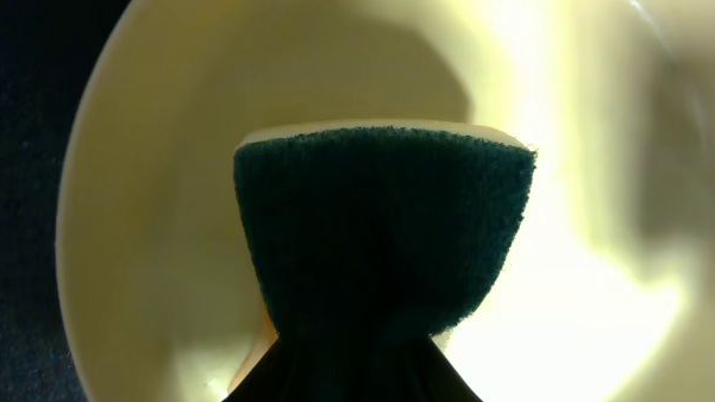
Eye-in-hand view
Operator: How far is the sponge @ x=384, y=226 from where the picture was taken?
Robot: roughly 77 mm
Operator: Out of the spot at pixel x=168, y=326 and the spot at pixel x=547, y=333, which one is the farther away?
Robot: the spot at pixel x=547, y=333
Operator: Find the depth of the spot at pixel x=553, y=156.
Robot: roughly 110 mm
Operator: How far back from the lens is the spot at pixel x=553, y=145?
Robot: roughly 109 mm
